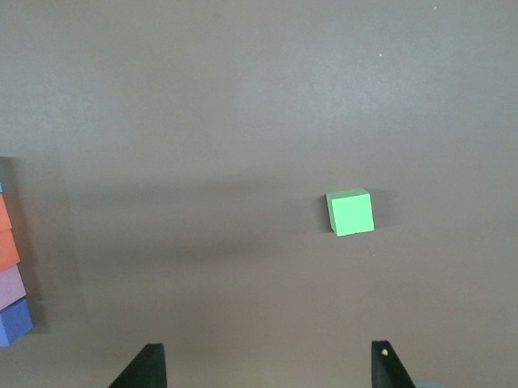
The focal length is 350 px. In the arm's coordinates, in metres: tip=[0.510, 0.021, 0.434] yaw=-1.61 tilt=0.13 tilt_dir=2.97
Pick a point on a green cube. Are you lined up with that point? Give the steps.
Green cube: at (349, 206)
Spot straight below the gripper: (287, 192)
Error right in the picture ≈ 0.096 m
Error up in the picture ≈ -0.014 m
Picture right, in the arm's axes = (cos(yaw), sin(yaw)) = (cos(-1.61), sin(-1.61)) = (-0.039, -0.999)
Picture up, in the arm's axes = (-sin(yaw), cos(yaw)) = (0.999, -0.039)
Move = error right * picture right + error up * picture up = 0.096 * (-0.039, -0.999) + (-0.014) * (0.999, -0.039) = (-0.018, -0.095) m
New position = tip + move = (0.510, 0.021) + (-0.018, -0.095) = (0.492, -0.074) m
Distance to move = sqrt((-0.018)^2 + (-0.095)^2) = 0.097 m
Lined up (within 0.02 m)? 0.097 >= 0.02, so no
